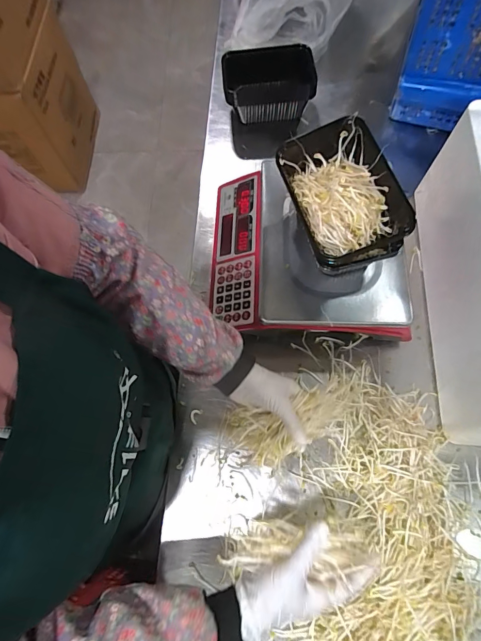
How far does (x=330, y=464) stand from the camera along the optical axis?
551 mm

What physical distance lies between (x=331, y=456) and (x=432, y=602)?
0.669 ft

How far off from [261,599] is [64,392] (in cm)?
27.9

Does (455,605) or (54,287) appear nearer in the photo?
(54,287)

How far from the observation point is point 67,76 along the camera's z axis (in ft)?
4.998

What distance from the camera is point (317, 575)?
38.6 cm

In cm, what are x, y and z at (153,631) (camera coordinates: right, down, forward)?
(-8.0, 28.6, 33.7)

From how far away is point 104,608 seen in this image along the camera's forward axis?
0.346 meters

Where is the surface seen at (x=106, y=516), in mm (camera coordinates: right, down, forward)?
(-116, 171, 318)

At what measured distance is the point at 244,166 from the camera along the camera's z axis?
0.768m

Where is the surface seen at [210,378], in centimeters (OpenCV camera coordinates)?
(-3.7, 7.1, 44.7)

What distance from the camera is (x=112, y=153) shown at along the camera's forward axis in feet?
5.908

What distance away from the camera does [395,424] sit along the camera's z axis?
553 millimetres

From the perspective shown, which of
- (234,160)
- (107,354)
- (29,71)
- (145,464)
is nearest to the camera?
(107,354)

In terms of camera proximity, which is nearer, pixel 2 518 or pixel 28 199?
pixel 2 518

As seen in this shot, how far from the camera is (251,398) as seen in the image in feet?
1.507

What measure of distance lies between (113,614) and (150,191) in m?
1.669

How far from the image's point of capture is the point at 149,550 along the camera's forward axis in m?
0.631

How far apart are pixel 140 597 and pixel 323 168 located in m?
0.548

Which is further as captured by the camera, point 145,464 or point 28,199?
point 145,464

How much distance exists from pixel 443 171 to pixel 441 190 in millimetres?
32

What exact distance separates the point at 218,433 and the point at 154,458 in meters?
0.134

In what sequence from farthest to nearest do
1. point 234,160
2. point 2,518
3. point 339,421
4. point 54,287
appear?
point 234,160, point 339,421, point 54,287, point 2,518
